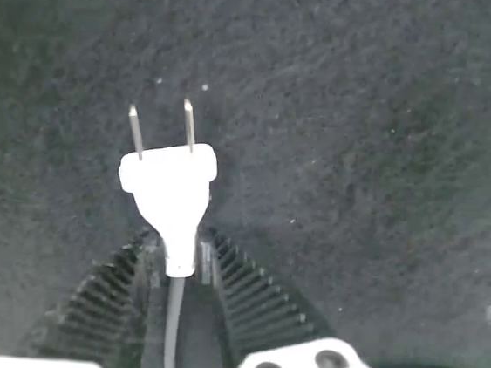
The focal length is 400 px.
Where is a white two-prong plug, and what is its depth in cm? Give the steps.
Pixel: (168, 185)
Edge pixels: (118, 176), (209, 194)
Size in pixels = sqrt((209 - 118)^2 + (194 - 176)^2) = 93 px
Real size ≈ 2.5 cm
Distance from the camera = focal length * real size / size in pixels = 400 * 2.5 / 93 = 10.8 cm
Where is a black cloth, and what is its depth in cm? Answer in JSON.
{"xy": [352, 111], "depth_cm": 10.8}
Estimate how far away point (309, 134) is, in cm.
11.0
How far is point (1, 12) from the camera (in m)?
0.094
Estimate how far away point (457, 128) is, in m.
0.112
